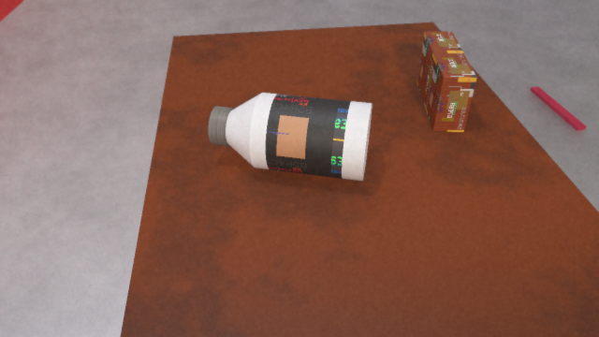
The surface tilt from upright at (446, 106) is 0 degrees.
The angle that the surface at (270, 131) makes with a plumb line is 35 degrees.
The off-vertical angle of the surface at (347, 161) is 4 degrees.
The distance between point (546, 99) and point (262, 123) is 0.284 meters.
